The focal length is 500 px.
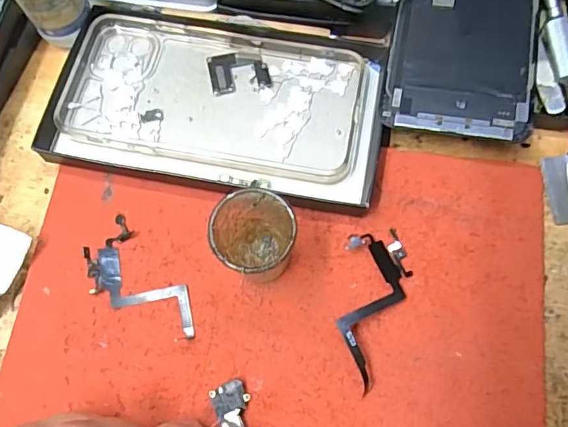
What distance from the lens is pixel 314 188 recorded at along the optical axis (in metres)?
0.259

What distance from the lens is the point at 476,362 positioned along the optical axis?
0.772ft

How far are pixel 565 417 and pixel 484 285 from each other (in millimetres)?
68

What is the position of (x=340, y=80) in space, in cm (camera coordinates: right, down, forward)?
(3.1, -7.5, 28.1)

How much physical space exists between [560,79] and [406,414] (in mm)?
182

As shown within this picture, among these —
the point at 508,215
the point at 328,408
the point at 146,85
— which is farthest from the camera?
the point at 146,85

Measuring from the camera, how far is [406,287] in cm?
24.7

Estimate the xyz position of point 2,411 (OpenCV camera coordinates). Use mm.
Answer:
(-134, 94, 233)

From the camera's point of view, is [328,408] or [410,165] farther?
[410,165]

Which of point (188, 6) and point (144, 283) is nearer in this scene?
point (144, 283)

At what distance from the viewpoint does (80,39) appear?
0.281 m

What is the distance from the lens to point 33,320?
0.245 meters

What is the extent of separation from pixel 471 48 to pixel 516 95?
3.5 centimetres

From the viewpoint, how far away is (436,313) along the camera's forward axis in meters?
0.243

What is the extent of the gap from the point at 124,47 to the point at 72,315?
0.509 ft

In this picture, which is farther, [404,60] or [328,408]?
[404,60]

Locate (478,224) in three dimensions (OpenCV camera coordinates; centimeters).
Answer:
(9.8, 0.5, 25.5)

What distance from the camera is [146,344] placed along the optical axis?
24.1 centimetres

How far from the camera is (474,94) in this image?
256mm

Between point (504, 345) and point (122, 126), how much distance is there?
225mm

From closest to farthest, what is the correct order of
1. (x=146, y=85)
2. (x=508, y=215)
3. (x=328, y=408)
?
(x=328, y=408) < (x=508, y=215) < (x=146, y=85)

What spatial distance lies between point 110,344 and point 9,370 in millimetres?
51

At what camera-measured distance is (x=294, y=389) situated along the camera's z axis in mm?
234
